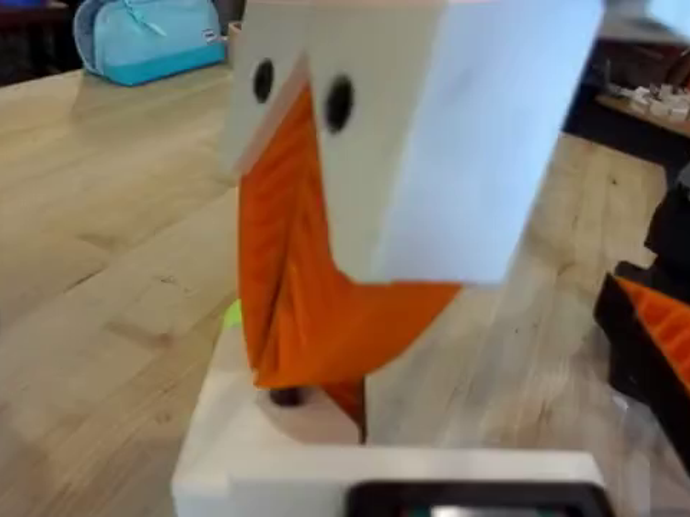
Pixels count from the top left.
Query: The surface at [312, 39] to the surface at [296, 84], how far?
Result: about 1.3cm
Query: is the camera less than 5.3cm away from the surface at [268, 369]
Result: no
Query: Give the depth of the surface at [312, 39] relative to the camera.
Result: about 7.6cm
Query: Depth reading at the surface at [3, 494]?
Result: about 26.0cm
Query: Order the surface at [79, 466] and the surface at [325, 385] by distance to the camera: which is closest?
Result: the surface at [325, 385]
